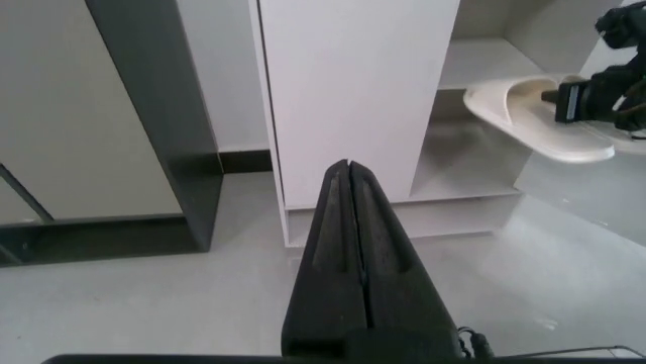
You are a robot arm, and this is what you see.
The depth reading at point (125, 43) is 44.2 cm.
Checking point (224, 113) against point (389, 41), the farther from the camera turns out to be point (224, 113).
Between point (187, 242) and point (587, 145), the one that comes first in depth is point (587, 145).
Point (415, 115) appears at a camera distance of 53.1 cm.
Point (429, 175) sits 70.9 cm from the camera.
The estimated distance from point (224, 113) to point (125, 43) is 34.7 cm.
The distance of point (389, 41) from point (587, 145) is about 26.4 cm.
